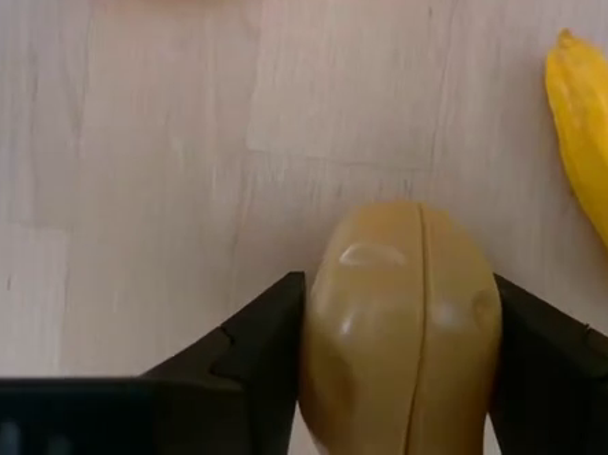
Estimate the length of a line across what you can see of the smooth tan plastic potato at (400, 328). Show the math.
Actual size ≈ 3.4 cm
Endpoints: (304, 328), (500, 328)
Size in the image = 500 - 304 = 196 px
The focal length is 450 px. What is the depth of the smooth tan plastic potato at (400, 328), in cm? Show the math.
Depth = focal length · actual size / size in the image = 450 · 3.4 / 196 = 7.8 cm
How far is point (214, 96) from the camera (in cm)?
10.7
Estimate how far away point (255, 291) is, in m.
0.110
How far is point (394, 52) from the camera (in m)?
0.101
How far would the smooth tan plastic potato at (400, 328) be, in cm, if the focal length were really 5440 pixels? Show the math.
Depth = focal length · actual size / size in the image = 5440 · 3.4 / 196 = 94.4 cm
